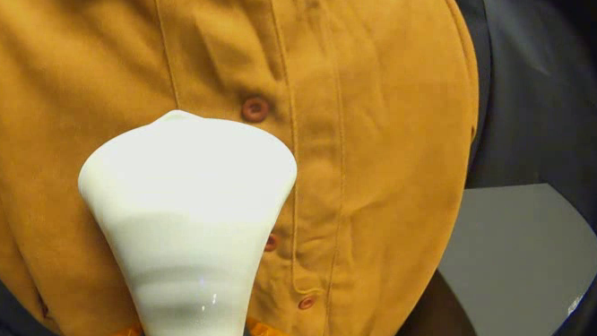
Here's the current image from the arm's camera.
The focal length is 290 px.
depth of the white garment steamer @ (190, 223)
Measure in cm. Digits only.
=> 10.8
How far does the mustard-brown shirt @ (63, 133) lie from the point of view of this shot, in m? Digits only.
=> 0.124
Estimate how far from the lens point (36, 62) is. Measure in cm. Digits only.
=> 10.5
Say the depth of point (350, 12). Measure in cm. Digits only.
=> 16.1
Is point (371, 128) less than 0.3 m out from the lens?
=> yes
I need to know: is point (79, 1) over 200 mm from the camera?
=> no
